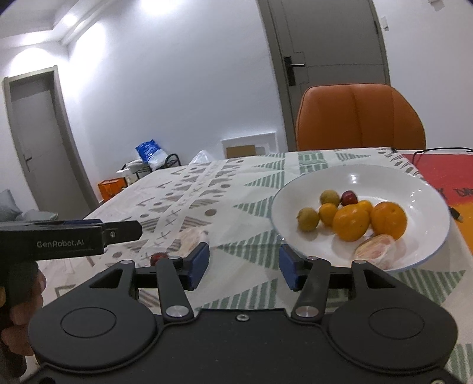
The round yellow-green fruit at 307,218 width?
~24 millimeters
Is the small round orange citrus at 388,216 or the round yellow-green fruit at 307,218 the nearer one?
The small round orange citrus
